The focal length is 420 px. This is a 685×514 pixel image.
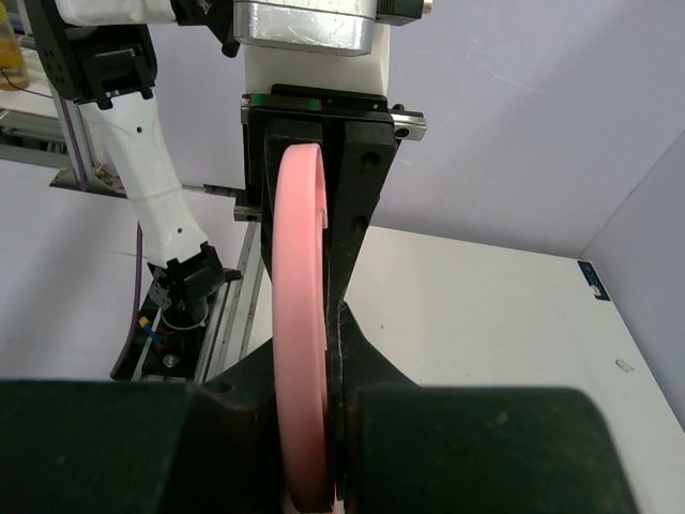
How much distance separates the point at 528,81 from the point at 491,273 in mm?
354

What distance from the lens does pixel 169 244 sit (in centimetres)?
49.4

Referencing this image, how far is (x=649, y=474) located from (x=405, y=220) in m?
0.585

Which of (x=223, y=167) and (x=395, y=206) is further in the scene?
(x=395, y=206)

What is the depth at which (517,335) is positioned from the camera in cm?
73.6

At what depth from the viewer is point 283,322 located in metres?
0.066

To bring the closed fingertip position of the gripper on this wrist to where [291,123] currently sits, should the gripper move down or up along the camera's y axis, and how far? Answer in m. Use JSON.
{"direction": "up", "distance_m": 0.070}

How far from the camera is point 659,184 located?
0.770 metres

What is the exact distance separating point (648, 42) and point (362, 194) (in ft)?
2.345

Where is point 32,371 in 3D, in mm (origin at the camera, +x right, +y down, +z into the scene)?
(-400, 139, 535)

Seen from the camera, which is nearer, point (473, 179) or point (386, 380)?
point (386, 380)

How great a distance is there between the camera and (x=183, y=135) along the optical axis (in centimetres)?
75.8

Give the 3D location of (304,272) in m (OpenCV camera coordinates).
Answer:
(-0.006, 0.001, 0.068)

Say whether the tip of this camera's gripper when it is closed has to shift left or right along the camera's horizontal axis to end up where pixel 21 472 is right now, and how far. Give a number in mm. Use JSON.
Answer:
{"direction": "left", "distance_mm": 16}

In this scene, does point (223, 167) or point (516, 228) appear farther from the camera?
point (516, 228)

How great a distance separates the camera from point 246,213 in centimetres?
23.9

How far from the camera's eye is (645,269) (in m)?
0.784

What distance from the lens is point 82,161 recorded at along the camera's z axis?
0.754m

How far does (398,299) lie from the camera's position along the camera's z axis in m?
0.741

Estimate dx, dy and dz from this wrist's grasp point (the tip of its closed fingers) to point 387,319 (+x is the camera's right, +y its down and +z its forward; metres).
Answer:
(0.082, 0.078, 0.556)

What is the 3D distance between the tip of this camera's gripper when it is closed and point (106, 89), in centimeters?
39.3

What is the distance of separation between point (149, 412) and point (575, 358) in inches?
32.48

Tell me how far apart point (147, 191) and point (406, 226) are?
0.569m

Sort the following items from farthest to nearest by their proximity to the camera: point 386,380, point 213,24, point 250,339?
1. point 250,339
2. point 213,24
3. point 386,380

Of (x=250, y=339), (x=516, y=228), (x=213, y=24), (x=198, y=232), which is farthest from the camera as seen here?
(x=516, y=228)

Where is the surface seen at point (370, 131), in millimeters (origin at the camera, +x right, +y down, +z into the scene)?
(11, -52, 166)

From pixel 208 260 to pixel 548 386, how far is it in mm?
562
